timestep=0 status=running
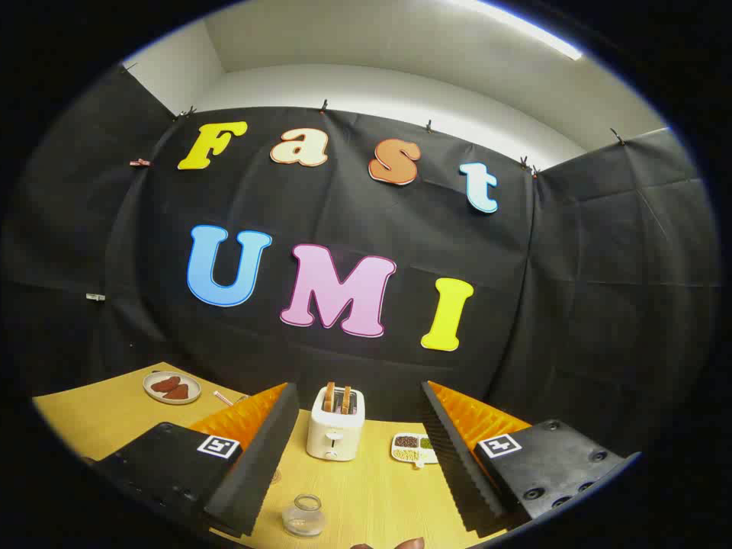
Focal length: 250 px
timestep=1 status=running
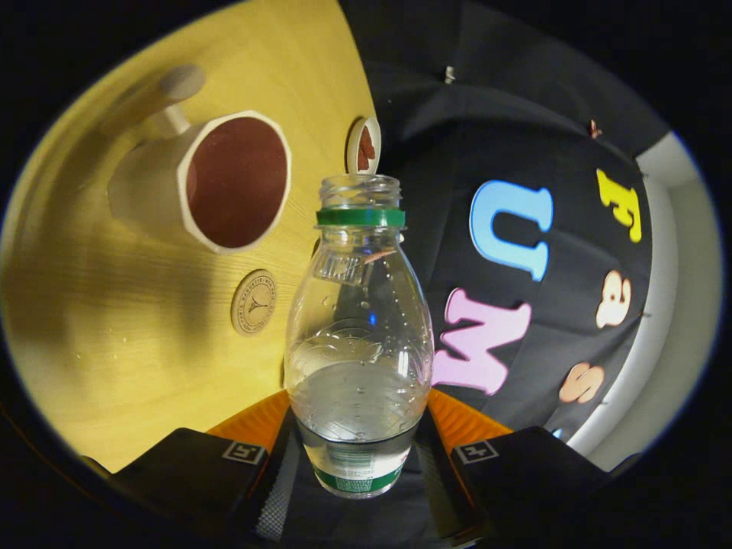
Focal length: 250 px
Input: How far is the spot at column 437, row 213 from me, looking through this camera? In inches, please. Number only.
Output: 27.3
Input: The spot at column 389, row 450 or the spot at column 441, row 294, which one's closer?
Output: spot at column 389, row 450
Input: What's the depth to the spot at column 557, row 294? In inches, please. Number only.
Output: 24.5
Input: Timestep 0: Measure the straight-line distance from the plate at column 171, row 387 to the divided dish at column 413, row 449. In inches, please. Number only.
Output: 29.1
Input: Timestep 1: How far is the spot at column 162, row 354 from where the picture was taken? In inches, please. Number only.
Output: 6.7
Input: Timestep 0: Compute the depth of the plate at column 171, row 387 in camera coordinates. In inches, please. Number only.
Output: 20.3
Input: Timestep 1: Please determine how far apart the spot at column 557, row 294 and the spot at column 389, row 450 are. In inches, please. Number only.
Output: 31.7
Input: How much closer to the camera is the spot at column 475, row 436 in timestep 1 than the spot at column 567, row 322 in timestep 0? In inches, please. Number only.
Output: 22.1
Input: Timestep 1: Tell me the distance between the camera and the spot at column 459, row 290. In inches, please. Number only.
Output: 26.3
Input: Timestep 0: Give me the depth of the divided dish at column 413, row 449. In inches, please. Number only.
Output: 19.0
